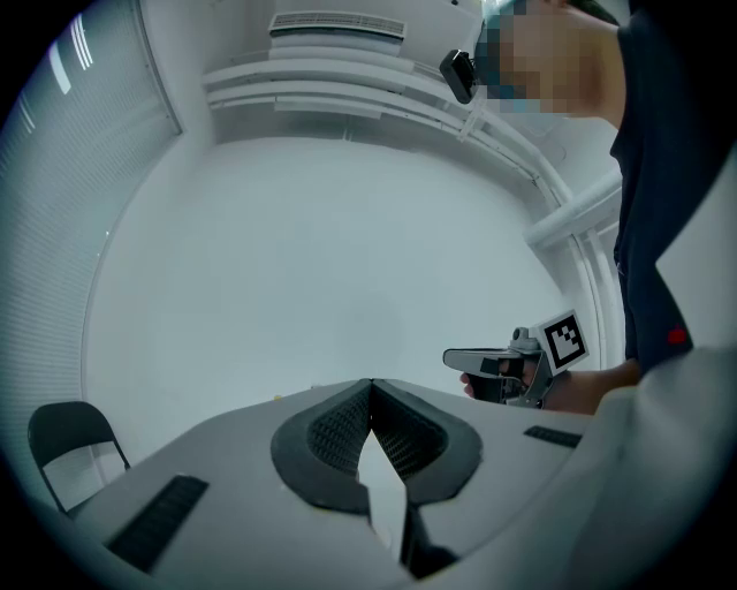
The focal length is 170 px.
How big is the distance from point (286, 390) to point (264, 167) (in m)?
1.317

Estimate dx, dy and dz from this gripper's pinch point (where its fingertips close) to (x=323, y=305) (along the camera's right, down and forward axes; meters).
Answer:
(-0.207, -0.005, 0.617)

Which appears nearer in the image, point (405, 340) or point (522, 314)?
point (405, 340)

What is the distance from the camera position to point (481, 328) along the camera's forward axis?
0.859m

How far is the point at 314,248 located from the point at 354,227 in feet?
0.772

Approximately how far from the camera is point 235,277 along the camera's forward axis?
680 millimetres

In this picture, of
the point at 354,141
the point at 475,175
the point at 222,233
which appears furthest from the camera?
the point at 475,175

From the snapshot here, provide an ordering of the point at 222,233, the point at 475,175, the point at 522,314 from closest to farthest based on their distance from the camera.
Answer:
the point at 222,233 < the point at 522,314 < the point at 475,175

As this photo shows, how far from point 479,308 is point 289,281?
1005mm

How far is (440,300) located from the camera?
85.4 cm

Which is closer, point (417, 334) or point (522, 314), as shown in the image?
point (417, 334)

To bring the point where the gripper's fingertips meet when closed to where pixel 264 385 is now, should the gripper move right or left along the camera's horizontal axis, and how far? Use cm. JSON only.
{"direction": "left", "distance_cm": 42.6}

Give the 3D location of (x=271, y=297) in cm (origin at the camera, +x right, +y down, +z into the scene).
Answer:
(-42.3, 1.4, 69.1)

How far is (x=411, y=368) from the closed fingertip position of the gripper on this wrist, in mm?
698

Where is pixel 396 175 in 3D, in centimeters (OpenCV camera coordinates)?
(19.1, -83.8, 107.7)

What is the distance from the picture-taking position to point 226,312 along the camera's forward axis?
2.063 ft

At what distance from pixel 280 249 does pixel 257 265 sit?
0.132 m

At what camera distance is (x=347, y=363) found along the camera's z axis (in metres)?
0.679

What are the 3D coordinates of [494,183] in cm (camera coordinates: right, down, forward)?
(130.4, -115.8, 139.8)

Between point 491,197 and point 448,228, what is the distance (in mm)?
815

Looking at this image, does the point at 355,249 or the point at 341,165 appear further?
the point at 341,165

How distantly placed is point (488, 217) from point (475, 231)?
299mm

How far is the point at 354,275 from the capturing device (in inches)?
31.26

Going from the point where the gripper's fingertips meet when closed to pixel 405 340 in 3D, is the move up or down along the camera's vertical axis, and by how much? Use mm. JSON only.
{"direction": "down", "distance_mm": 153}

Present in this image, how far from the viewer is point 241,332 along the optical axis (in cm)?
62.2

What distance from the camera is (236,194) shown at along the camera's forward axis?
80.5 cm

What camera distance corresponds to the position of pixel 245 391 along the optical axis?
0.559 metres
